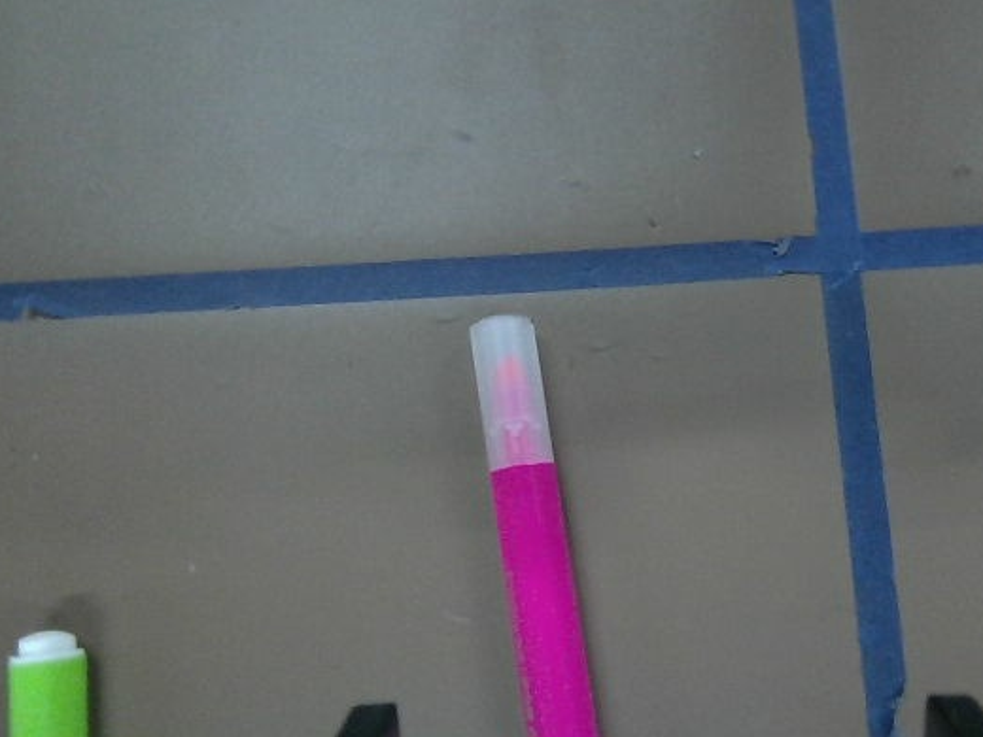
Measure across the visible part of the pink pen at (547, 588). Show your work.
Real size ≈ 1.5 cm
Edge pixels: (509, 594), (573, 584)
Apparent size = √((573 - 509)² + (594 - 584)²) = 65 px
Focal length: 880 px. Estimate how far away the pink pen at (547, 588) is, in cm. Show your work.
Distance from the camera = focal length · real size / apparent size = 880 · 1.5 / 65 = 20.3 cm
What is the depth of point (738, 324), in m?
0.22
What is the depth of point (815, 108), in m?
0.22
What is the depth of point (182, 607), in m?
0.21
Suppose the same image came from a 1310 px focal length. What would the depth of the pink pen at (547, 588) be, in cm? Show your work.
Distance from the camera = focal length · real size / apparent size = 1310 · 1.5 / 65 = 30.2 cm
